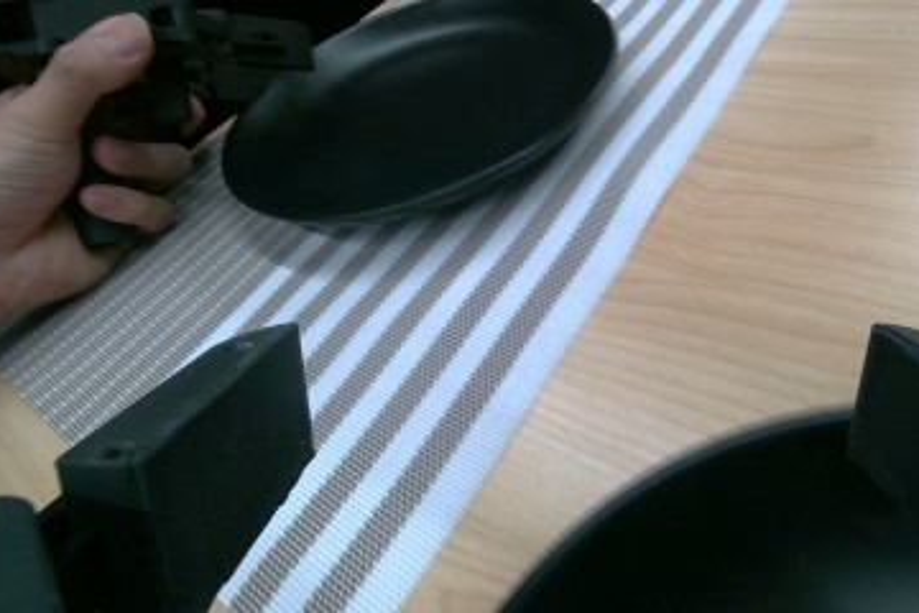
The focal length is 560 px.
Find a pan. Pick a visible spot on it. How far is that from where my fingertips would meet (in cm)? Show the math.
Where the fingertips would meet: at (575, 338), depth ≈ 11.2 cm
Pan: at (445, 95), depth ≈ 31.4 cm
Ahead = object depth − fingertip depth = 31.4 − 11.2 = 20.2 cm
Right of the fingertips ≈ -5.8 cm
Down from the fingertips ≈ -12.6 cm
Distance = √(ahead² + right² + down²) = √(20.2² + (-5.8)² + (-12.6)²) = 24.5 cm
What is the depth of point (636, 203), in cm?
23.0
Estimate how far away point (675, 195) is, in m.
0.230
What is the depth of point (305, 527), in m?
0.173
